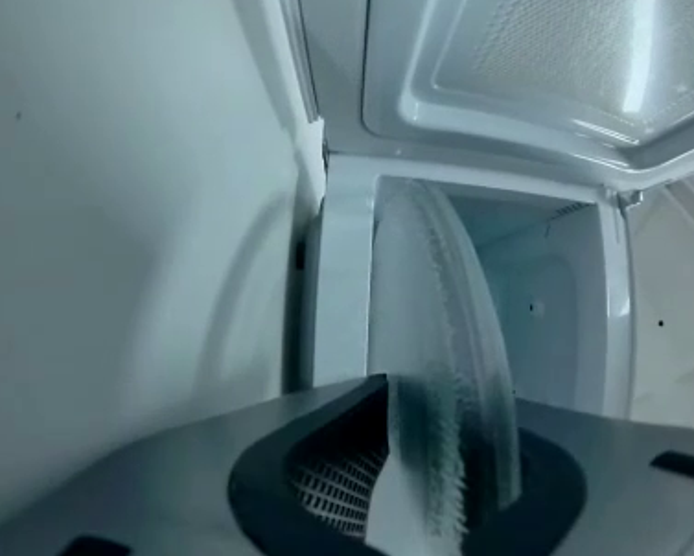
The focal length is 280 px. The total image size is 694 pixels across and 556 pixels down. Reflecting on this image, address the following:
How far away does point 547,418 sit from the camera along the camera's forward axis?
0.061 meters

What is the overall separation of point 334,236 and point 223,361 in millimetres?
81

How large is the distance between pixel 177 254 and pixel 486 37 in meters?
0.116

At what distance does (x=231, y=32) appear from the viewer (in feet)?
0.194

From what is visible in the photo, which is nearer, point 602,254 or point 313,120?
point 313,120

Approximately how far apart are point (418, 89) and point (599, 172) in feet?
0.420

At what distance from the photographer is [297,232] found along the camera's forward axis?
16.8cm

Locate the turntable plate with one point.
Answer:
(446, 370)

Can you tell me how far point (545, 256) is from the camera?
0.734ft

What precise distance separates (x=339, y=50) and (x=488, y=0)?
0.165 ft

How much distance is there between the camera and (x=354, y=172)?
0.495 ft

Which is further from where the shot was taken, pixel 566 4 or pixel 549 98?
pixel 549 98

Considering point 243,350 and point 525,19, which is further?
point 243,350

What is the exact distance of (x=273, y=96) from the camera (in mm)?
100

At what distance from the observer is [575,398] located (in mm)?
174

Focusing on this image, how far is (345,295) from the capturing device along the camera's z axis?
0.148 meters

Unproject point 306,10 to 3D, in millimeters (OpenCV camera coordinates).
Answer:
(-15, -74, 57)

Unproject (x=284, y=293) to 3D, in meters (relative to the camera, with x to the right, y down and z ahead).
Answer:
(-0.034, 0.009, 0.154)
